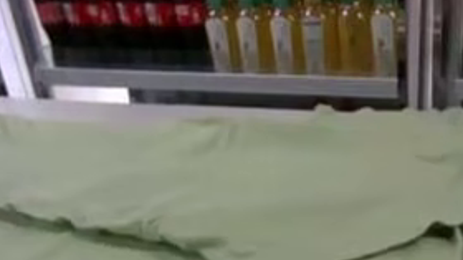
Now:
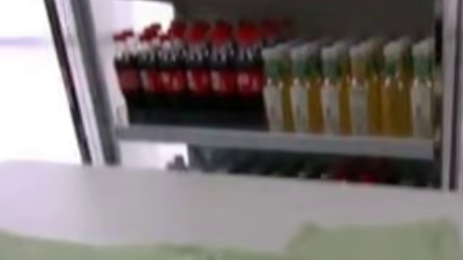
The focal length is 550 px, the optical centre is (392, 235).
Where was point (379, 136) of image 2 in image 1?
[337, 75]
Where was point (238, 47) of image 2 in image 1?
out of view
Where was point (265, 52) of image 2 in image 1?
out of view
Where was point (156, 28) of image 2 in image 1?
out of view
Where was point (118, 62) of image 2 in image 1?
out of view
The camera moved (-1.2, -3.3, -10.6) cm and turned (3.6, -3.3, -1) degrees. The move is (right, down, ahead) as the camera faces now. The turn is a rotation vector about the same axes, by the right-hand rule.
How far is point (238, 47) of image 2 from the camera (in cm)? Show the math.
Same point in image 1: out of view, so can't triangulate
Depth by eye ~ 129.9 cm
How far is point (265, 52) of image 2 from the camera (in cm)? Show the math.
Same point in image 1: out of view, so can't triangulate
Depth by eye ~ 127.7 cm
